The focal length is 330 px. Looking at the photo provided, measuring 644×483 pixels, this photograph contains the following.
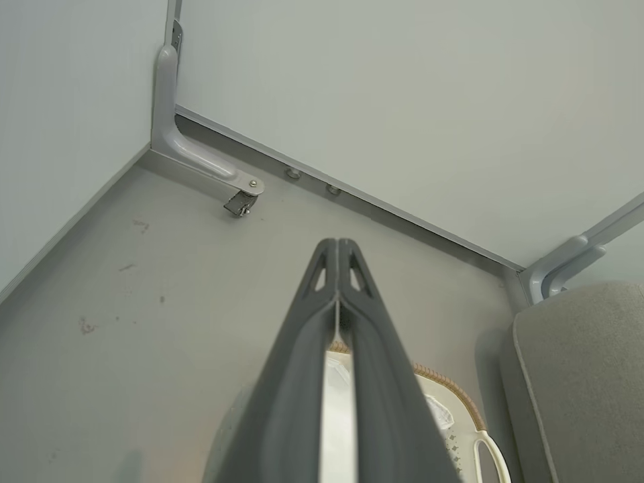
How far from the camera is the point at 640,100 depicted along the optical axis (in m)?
0.518

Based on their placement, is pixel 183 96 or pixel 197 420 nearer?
pixel 197 420

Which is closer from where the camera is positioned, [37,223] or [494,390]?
[37,223]

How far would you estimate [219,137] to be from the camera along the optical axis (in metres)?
0.769

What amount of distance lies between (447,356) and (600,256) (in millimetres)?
487

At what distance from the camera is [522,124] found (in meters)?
0.580

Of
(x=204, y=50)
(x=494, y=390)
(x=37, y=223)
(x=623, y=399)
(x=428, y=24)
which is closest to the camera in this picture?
(x=37, y=223)

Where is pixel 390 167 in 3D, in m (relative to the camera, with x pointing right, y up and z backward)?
(0.148, 0.159, -0.686)

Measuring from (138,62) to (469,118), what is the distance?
1.780 feet

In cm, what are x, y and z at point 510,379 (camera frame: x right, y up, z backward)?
(35.3, -25.8, -59.8)

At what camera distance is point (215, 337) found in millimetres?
501

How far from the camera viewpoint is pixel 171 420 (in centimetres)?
41.8

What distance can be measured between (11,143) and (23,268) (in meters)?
0.166

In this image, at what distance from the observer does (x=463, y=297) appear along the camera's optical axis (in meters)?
0.796

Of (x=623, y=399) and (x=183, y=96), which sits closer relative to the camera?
(x=623, y=399)

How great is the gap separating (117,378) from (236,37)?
0.552m

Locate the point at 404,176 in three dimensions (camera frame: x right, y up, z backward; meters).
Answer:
(0.180, 0.143, -0.696)

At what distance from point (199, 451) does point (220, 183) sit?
43.6cm

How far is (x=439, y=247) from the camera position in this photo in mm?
876

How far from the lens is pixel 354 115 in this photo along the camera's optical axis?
61.3cm

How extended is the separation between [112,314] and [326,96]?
500 mm

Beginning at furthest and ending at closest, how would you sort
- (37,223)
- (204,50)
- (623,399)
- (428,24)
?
1. (204,50)
2. (428,24)
3. (623,399)
4. (37,223)

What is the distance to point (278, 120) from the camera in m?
0.644
